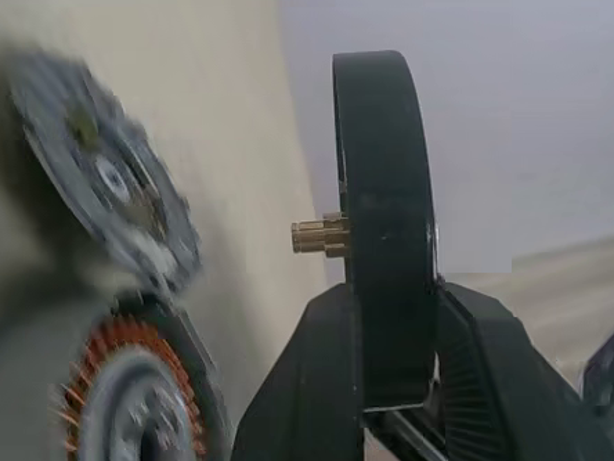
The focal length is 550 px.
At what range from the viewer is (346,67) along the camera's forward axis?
112 mm

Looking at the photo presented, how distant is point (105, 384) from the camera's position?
0.435 ft

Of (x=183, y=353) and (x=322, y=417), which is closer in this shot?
(x=322, y=417)

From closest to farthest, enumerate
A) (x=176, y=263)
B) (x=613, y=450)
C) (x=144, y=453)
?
(x=613, y=450)
(x=144, y=453)
(x=176, y=263)

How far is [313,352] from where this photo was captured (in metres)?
0.072

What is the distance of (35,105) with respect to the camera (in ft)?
0.467

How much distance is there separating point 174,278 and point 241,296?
12.9 cm

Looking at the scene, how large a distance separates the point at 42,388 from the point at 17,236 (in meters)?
0.044

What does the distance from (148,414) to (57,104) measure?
0.087m

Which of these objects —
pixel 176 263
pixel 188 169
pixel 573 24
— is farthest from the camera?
pixel 573 24

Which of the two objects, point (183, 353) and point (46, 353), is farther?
point (183, 353)

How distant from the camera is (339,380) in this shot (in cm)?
6.7

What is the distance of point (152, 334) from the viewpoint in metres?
0.162

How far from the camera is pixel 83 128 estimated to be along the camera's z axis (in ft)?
0.515

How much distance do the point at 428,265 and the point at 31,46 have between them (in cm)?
14.3

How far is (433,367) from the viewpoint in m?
0.097

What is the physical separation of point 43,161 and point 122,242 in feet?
0.099

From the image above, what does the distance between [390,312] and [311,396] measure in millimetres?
32

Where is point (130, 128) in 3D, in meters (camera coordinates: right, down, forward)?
(-0.058, -0.034, 0.185)

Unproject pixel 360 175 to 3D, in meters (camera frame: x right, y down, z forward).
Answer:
(0.009, -0.010, 0.097)

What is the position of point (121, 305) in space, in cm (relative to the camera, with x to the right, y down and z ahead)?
(-5.1, 2.1, 15.1)

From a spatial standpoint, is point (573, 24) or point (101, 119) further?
point (573, 24)

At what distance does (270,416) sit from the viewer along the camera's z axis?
64mm
